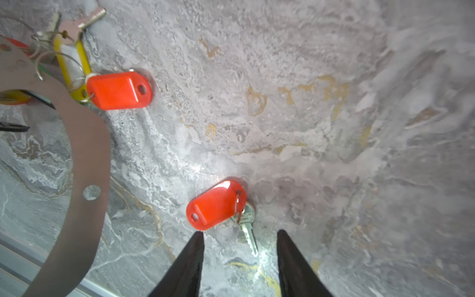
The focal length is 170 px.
What's the minimum gripper opening that fits around the orange tag located at (221, 202)? No need to be exact. Reply in plain English. I'd put it at 2 centimetres.
